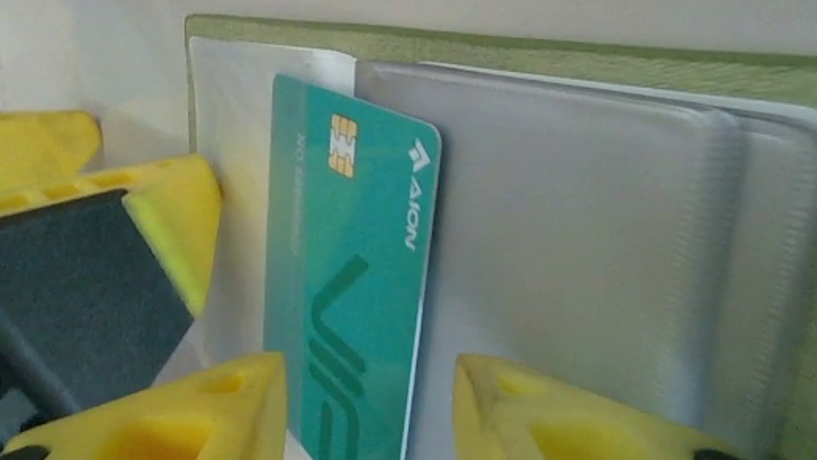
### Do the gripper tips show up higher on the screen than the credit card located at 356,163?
Nope

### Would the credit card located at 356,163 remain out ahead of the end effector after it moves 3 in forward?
Nope

